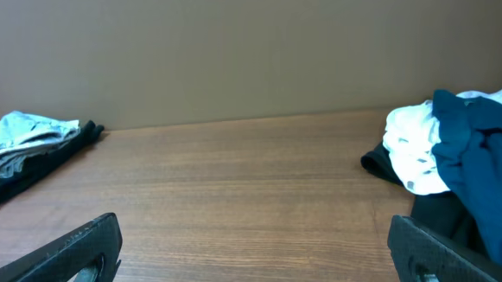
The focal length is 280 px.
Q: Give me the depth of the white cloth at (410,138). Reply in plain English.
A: Somewhere near 42.9cm.
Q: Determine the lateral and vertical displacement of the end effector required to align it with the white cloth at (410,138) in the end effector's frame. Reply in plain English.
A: The gripper should go 22.8cm to the right and 12.6cm down.
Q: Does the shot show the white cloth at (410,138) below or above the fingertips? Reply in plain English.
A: In the shot, the white cloth at (410,138) is above the fingertips.
